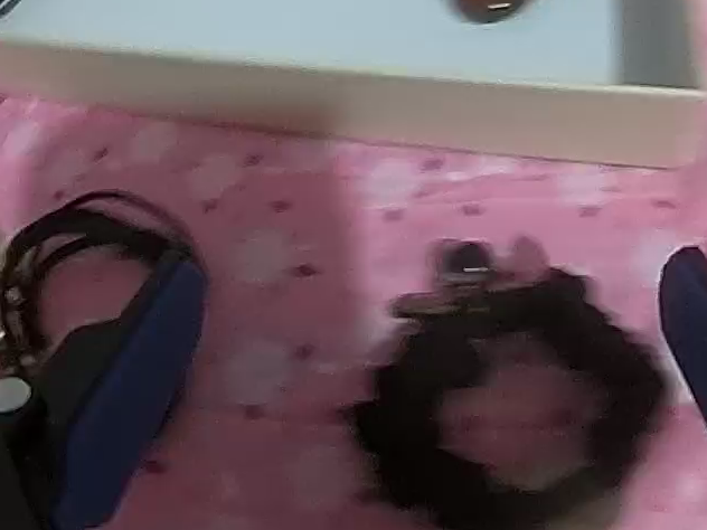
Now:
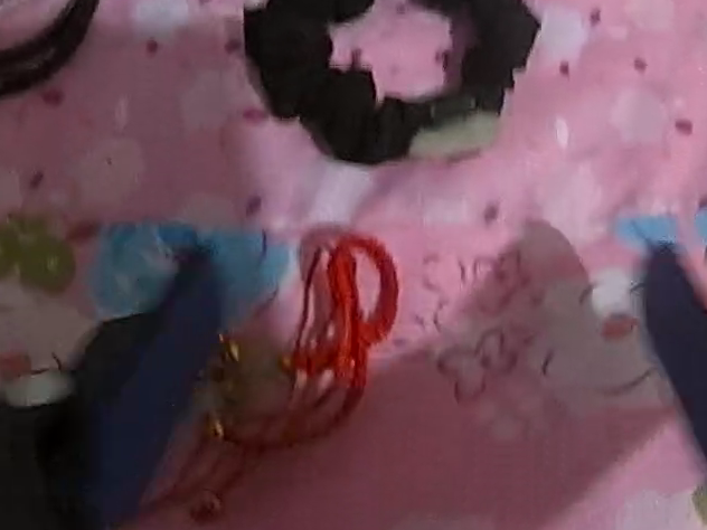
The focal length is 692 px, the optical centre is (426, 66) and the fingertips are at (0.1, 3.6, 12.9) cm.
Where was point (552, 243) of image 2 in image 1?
out of view
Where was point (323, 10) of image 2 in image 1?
[437, 390]
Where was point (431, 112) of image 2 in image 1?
[555, 499]
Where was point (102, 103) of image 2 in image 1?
[207, 476]
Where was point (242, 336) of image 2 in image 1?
out of view
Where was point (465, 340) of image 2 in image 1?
out of view
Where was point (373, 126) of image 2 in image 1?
[495, 526]
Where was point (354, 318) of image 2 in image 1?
out of view
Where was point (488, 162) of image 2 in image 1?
out of view
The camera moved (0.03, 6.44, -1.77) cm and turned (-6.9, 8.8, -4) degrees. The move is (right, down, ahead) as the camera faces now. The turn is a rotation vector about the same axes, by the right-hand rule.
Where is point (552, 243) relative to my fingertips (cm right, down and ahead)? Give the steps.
Same point in image 1: out of view, so can't triangulate
Estimated depth ≈ 14.2 cm
Right of the camera ≈ 2.7 cm
Down from the camera ≈ 3.8 cm
Offset = (right, down, depth) - fingertips = (2.7, 3.8, 14.2) - (0.1, 3.6, 12.9) = (2.6, 0.2, 1.3) cm
Between the fingers? maybe
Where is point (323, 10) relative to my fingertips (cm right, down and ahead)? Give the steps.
Same point in image 1: (437, 390)
Lens distortion: too large to triangulate
Estimated depth ≈ 15.9 cm
Right of the camera = (x - centre x) * depth / focal length = (323 - 426) * 15.9 / 692 = -2.4 cm
Down from the camera = (y - centre y) * depth / focal length = (10 - 66) * 15.9 / 692 = -1.3 cm
Offset = (right, down, depth) - fingertips = (-2.4, -1.3, 15.9) - (0.1, 3.6, 12.9) = (-2.5, -4.9, 3.0) cm
Between the fingers? no
